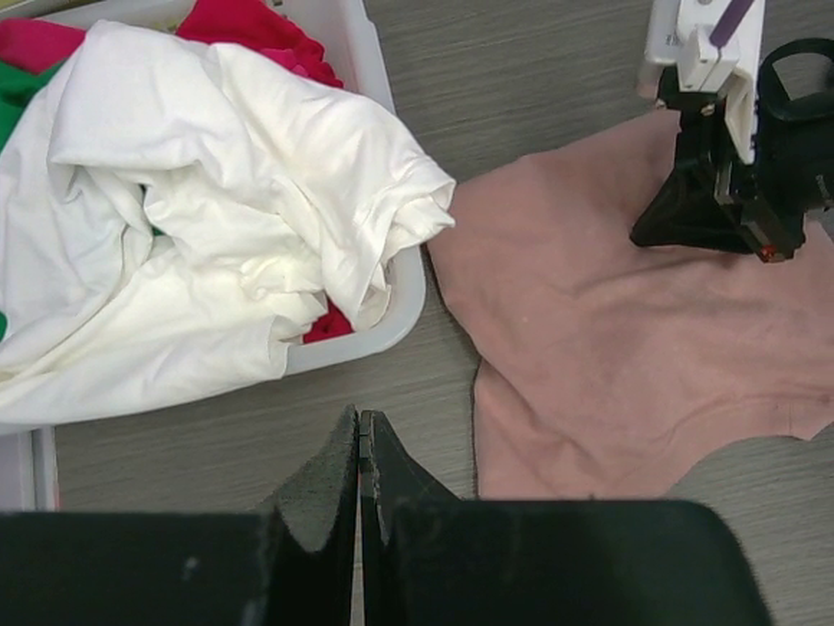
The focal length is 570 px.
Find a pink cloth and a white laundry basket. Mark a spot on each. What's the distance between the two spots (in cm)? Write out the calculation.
Pink cloth: pixel (634, 360), depth ≈ 35.8 cm
White laundry basket: pixel (340, 25), depth ≈ 35.6 cm
Offset across the image ≈ 28.4 cm
Depth offset = 35.8 - 35.6 = 0.2 cm
Total distance = √(offset across the image² + depth offset²) = √(28.4² + 0.2²) = 28.4 cm
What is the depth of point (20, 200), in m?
0.305
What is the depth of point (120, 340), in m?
0.317
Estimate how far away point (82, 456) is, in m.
0.405
